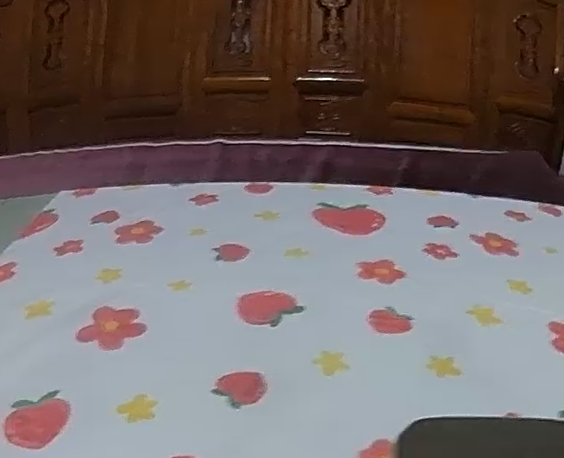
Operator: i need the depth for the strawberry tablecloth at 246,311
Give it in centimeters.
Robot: 42.3 centimeters
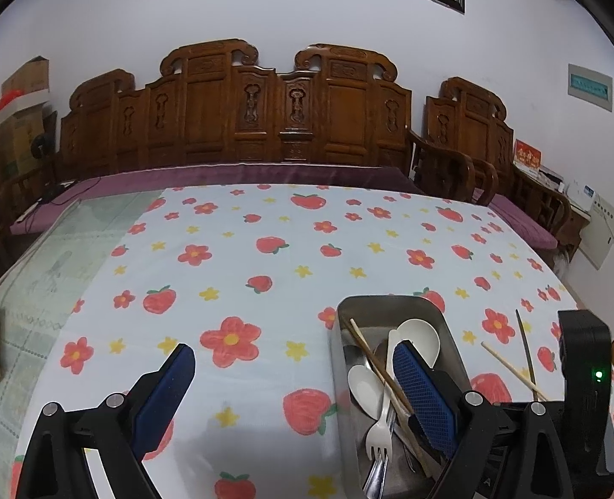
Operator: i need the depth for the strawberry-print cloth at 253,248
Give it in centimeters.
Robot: 42.3 centimeters
